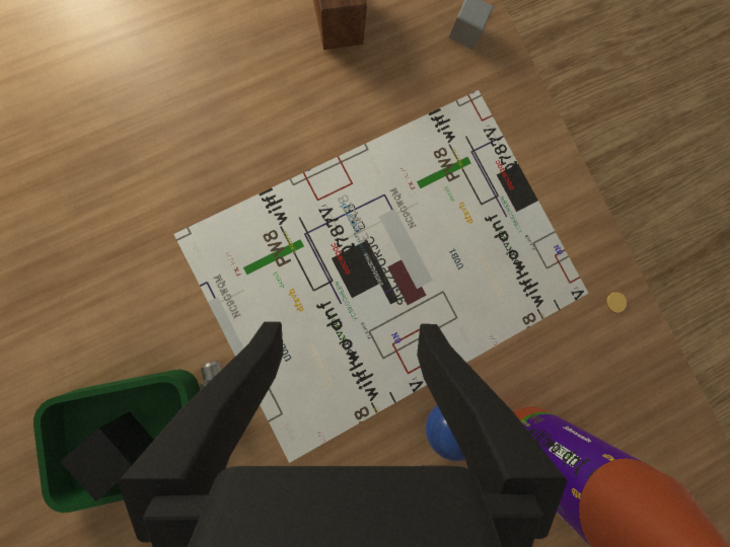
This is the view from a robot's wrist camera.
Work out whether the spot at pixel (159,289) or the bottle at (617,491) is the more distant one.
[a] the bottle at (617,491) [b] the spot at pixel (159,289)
b

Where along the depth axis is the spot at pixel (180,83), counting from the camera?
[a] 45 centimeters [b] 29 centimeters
b

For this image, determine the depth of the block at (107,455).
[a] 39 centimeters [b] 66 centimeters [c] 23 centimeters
c

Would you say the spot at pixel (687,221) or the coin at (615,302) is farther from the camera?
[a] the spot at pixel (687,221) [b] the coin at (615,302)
a

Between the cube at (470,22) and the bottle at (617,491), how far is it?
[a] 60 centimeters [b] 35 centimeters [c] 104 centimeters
b

